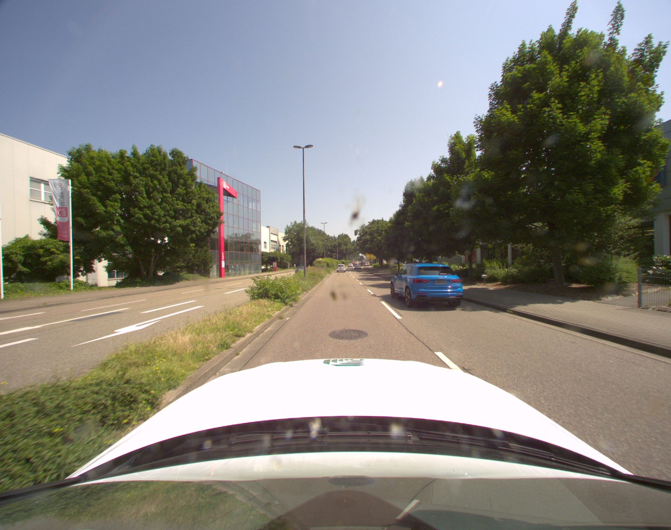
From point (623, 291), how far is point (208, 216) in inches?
1098

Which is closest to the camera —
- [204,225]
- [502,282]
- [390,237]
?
[502,282]

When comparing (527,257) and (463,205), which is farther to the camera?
(527,257)

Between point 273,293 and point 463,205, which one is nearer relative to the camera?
point 273,293

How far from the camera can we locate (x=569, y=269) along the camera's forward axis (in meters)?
11.7

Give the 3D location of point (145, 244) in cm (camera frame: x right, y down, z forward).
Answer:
(-1741, -164, 2239)

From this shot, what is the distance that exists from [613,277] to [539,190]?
12.8 feet

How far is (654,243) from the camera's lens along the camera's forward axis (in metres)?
13.4

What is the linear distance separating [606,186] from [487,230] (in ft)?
12.7

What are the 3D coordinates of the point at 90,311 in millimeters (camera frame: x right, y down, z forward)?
(-9993, 1881, 10035)

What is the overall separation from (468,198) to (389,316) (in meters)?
7.83

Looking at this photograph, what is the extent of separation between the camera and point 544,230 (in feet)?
35.8

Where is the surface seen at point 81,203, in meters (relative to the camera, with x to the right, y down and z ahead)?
(-18.96, -4.39, 18.43)

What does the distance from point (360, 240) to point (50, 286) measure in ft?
154

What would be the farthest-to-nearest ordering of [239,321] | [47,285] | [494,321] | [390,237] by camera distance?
[390,237] > [47,285] > [494,321] > [239,321]

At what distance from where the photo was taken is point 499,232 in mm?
10865

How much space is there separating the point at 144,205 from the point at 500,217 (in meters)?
23.8

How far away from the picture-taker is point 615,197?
9280 millimetres

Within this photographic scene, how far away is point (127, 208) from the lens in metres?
20.1

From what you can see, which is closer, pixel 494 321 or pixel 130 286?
pixel 494 321

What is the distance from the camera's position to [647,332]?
16.0 ft

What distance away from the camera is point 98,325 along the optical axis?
7139 millimetres

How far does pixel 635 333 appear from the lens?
4.83 m
